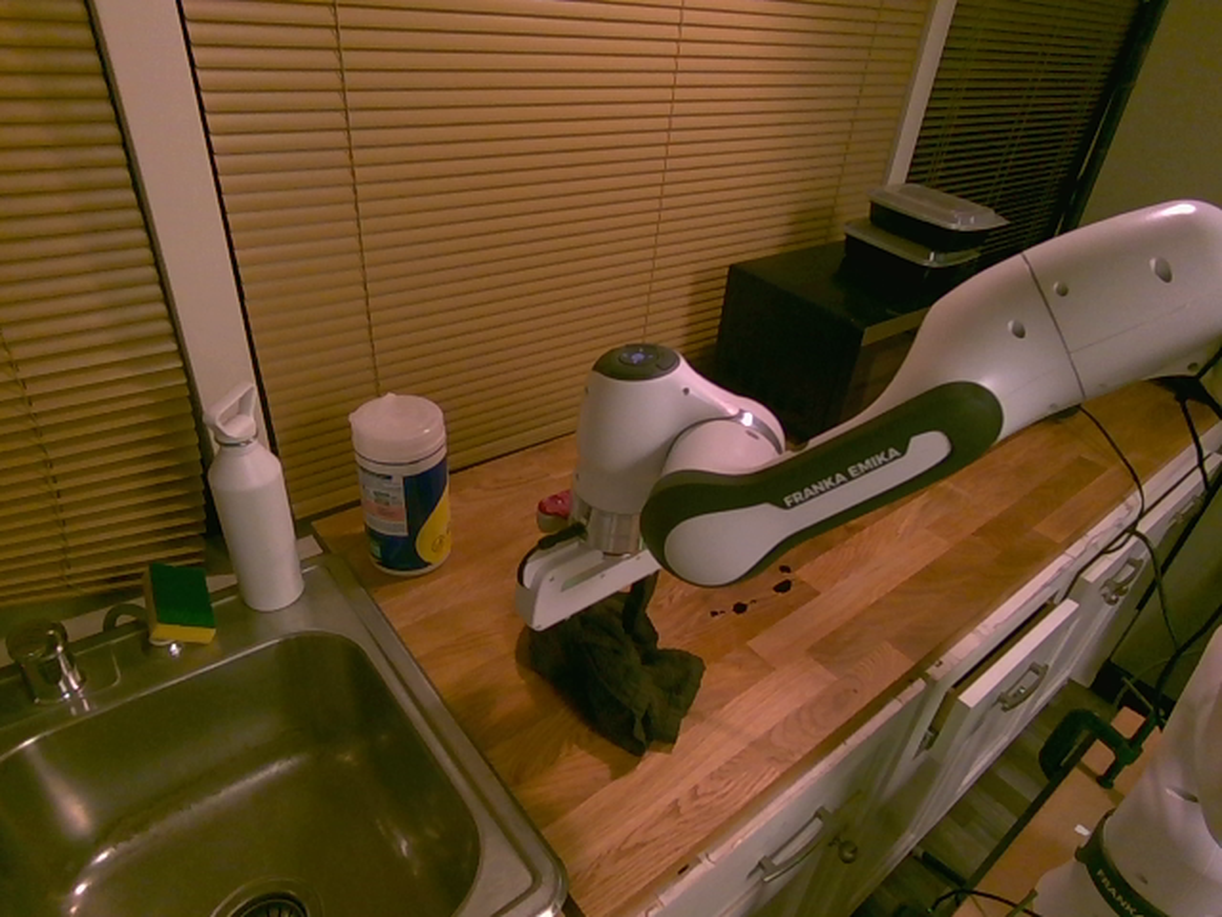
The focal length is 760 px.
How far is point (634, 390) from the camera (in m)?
0.59
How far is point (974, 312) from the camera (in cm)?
49.8
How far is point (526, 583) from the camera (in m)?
0.68
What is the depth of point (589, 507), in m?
0.66
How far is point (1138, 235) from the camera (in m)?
0.46
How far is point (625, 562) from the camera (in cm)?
72.9
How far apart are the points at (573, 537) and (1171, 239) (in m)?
0.47
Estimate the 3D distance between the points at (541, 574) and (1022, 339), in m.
0.41
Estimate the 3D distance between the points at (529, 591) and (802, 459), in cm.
28.7
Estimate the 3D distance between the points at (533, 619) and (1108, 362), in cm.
48.1
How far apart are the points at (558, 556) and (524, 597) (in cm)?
5.3
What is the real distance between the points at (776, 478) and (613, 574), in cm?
25.5
